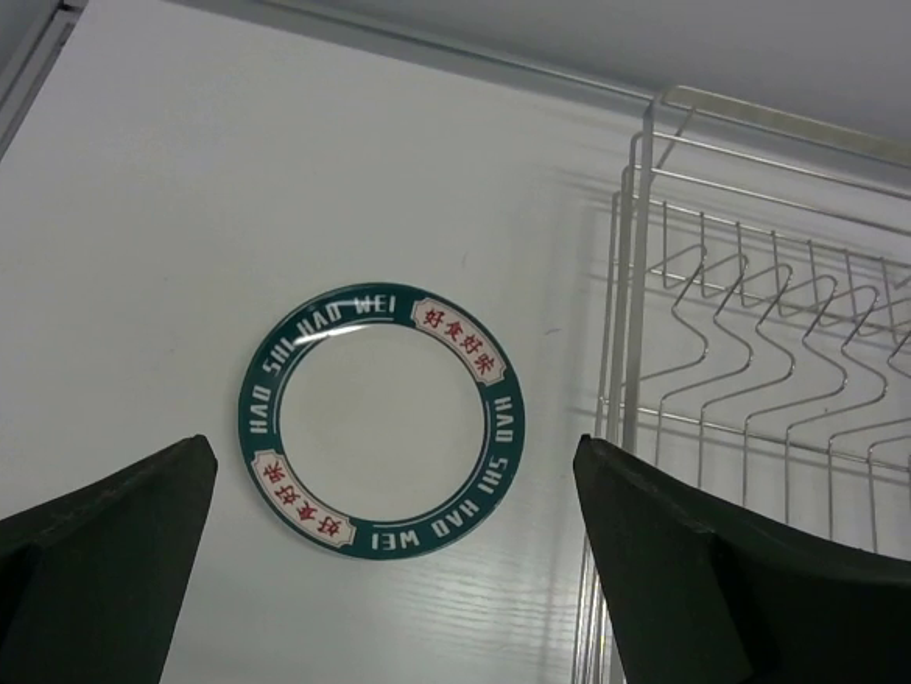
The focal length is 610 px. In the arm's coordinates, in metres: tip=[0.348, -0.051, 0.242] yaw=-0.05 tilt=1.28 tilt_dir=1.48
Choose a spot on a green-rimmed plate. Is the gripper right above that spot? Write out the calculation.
Green-rimmed plate: pixel (383, 418)
Spot straight below the gripper: (344, 563)
Offset right in the image ≈ 0.021 m
Offset up in the image ≈ 0.091 m
Image right, in the arm's axes = (cos(yaw), sin(yaw)) = (cos(-0.05), sin(-0.05)) = (0.999, -0.050)
Image up, in the arm's axes = (-sin(yaw), cos(yaw)) = (0.050, 0.999)
Move = offset right × image right + offset up × image up = 0.021 × (0.999, -0.050) + 0.091 × (0.050, 0.999) = (0.026, 0.090) m
Target = tip + move = (0.348, -0.051) + (0.026, 0.090) = (0.374, 0.039) m
Length of the move = √(0.026² + 0.090²) = 0.094 m
Lined up (within 0.02 m)? 0.094 ≥ 0.02, so no
